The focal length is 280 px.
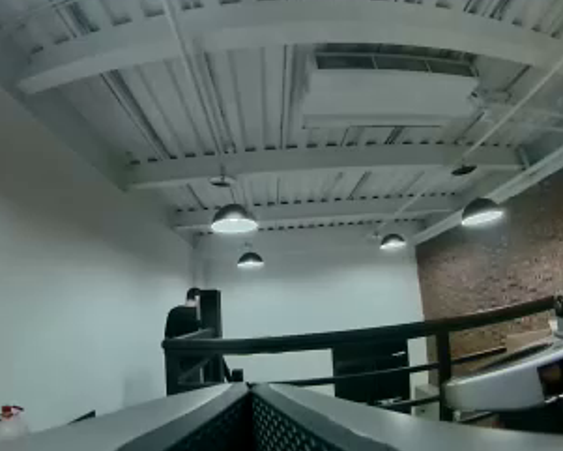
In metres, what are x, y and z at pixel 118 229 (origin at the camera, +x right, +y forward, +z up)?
(-1.900, 2.982, -0.035)

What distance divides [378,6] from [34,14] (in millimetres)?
2302

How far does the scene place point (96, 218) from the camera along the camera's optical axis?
8.393ft

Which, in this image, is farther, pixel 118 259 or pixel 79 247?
pixel 118 259

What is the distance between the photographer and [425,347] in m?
5.67

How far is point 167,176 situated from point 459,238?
202.48 inches

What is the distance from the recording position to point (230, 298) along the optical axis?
5.37m

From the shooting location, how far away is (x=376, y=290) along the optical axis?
5.52 metres

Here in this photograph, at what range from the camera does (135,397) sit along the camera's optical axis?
2.85 metres

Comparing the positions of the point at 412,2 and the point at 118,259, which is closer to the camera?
the point at 412,2

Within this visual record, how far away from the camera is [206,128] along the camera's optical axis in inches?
112.07

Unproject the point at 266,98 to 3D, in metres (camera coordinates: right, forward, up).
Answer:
(-0.127, 2.554, 1.209)

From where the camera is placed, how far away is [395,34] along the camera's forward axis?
1.65 m

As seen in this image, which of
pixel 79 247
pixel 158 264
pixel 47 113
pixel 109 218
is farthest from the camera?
pixel 158 264

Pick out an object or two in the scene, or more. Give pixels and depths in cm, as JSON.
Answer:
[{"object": "white beamed ceiling", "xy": [270, 43], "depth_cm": 166.7}]

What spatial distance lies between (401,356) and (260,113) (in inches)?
223.86

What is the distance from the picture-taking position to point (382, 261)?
5694mm

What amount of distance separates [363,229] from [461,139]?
2.85 meters
